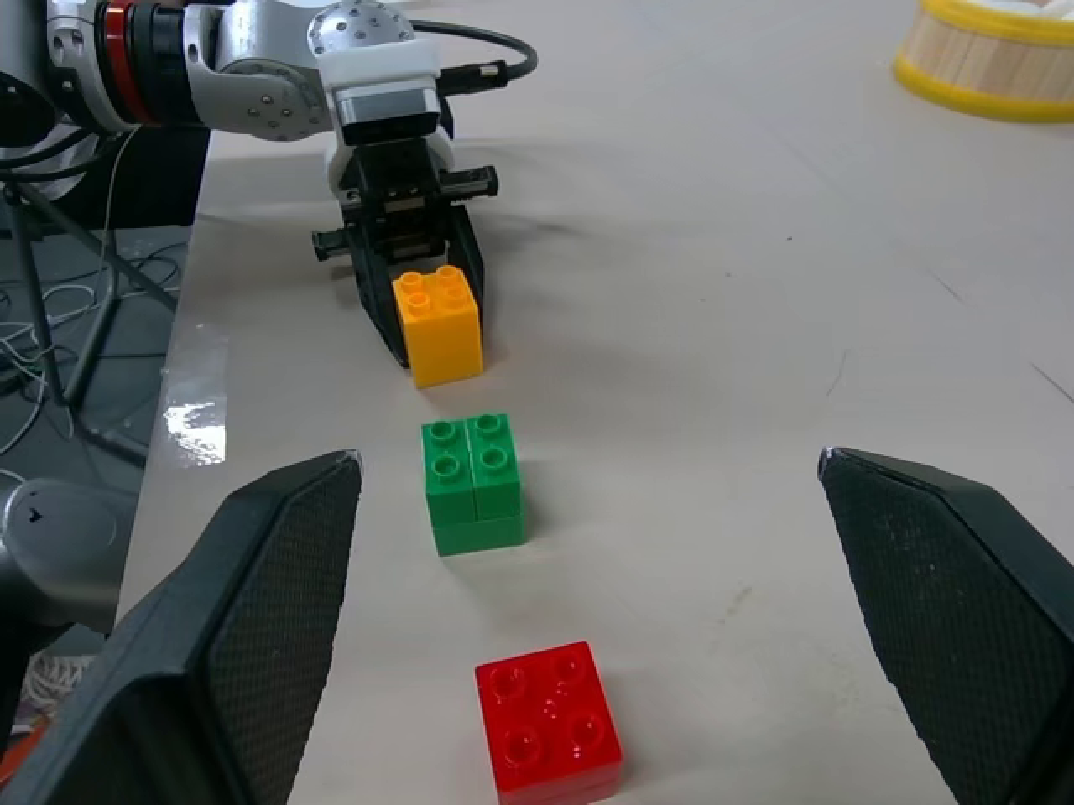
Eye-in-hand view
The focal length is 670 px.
The physical width of the green cube at 465,487 comes out to 1.2 in.
Tip to tip, the green cube at 465,487 measures about 1.8 in.
The camera is separated from the green cube at 465,487 by 8.4 in.
The red cube at 549,723 and the yellow-orange cube at 438,324 differ in depth, and the closer of them is the red cube.
